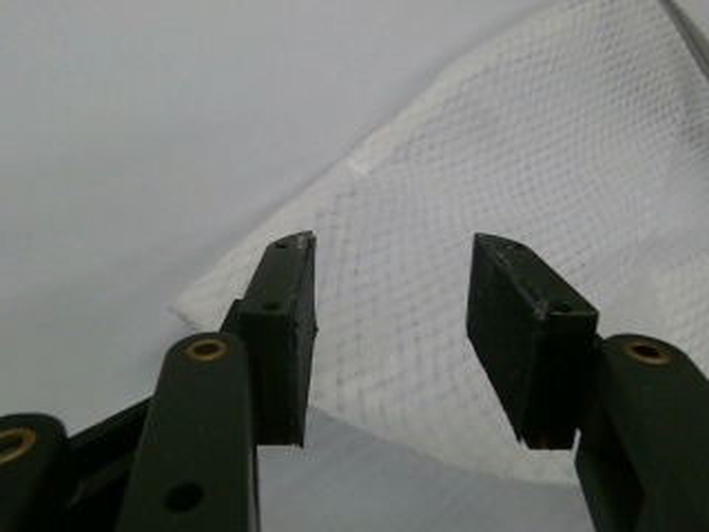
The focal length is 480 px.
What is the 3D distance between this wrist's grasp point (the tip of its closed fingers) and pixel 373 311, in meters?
0.077

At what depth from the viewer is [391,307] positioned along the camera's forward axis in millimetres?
190

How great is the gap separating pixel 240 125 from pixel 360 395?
12.7 centimetres

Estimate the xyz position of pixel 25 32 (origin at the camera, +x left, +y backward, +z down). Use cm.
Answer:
(13.9, -19.9, -9.9)

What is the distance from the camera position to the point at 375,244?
0.203 meters

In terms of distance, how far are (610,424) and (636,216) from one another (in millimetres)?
232

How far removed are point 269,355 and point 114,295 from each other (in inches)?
4.13

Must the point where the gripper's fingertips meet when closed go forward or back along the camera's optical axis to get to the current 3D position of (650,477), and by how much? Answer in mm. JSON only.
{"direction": "back", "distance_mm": 54}

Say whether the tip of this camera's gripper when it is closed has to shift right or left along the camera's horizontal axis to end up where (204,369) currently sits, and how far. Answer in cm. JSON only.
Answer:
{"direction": "left", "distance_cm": 3.0}

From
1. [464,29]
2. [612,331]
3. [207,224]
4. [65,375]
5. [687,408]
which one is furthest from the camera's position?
[464,29]

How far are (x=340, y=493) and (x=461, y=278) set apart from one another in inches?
3.95

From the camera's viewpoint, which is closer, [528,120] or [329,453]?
[329,453]

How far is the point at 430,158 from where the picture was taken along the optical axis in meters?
0.235

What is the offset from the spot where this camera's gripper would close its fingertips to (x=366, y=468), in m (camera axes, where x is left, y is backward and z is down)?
(0.004, -0.047, 0.065)

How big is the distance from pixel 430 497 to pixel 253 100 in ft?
0.590

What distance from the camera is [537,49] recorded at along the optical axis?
0.278 m

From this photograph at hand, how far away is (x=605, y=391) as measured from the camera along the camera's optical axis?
0.072m

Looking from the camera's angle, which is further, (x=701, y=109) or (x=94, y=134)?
(x=701, y=109)

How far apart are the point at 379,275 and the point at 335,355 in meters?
0.040

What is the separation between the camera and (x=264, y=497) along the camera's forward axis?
14.5 centimetres

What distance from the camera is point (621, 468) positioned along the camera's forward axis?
7.1cm

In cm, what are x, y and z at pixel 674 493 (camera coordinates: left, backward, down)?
(-3.5, -5.3, 2.5)

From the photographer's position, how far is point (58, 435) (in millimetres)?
60

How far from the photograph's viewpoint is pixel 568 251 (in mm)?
235

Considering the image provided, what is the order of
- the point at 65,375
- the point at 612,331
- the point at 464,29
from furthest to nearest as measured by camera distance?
the point at 464,29
the point at 612,331
the point at 65,375

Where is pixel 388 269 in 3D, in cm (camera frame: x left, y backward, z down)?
(-1.4, -19.9, 0.1)

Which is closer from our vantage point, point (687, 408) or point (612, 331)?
point (687, 408)
